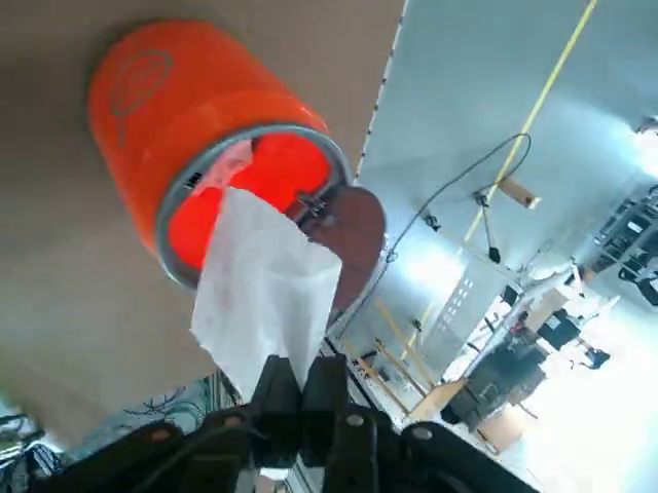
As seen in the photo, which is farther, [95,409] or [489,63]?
[489,63]

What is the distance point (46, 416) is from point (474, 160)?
2169 millimetres

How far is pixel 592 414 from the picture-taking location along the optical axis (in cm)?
422.4

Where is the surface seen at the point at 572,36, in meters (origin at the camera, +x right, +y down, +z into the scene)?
(1.199, -1.073, 1.969)

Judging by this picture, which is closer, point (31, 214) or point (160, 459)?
point (160, 459)

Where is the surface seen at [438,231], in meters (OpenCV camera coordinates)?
(0.660, -0.119, 2.470)

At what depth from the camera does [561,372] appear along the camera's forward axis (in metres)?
4.460

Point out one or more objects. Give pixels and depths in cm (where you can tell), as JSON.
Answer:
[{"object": "orange bin", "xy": [196, 134], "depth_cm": 25.7}, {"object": "tissue", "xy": [263, 298]}]

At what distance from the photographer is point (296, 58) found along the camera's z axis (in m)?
0.463

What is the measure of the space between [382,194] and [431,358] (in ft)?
4.594

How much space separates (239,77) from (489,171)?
7.705 feet

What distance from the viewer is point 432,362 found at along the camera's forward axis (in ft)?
9.201

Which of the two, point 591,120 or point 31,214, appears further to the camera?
point 591,120

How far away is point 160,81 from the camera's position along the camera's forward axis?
294 mm

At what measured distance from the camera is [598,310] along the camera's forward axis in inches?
186.01

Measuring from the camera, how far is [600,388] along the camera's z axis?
4.375 m

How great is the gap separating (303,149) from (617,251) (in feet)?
18.957

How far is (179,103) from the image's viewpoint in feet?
0.897
